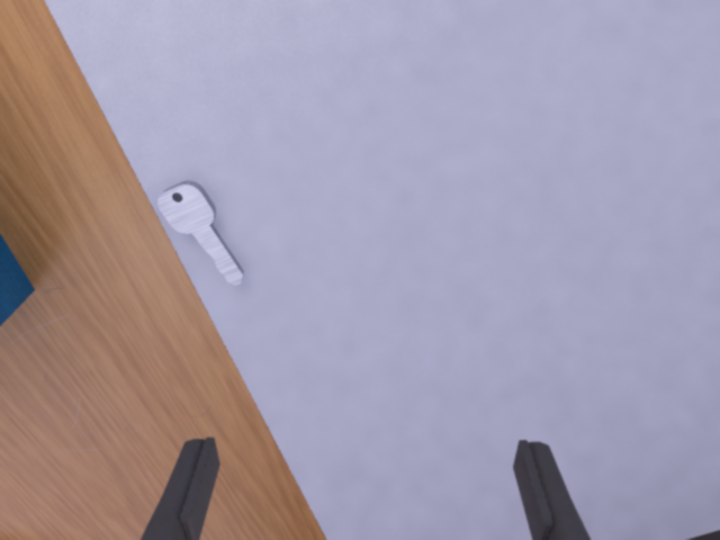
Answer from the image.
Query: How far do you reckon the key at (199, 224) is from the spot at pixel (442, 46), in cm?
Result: Roughly 10.7 centimeters.
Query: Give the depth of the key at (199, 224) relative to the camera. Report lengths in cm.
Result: I'd estimate 20.2 centimeters.
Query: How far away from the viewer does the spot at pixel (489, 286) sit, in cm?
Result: 21.7 centimeters.
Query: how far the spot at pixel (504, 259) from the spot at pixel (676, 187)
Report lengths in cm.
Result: Looks like 6.5 centimeters.
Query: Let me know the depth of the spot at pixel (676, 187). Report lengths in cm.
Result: Roughly 19.2 centimeters from the viewpoint.
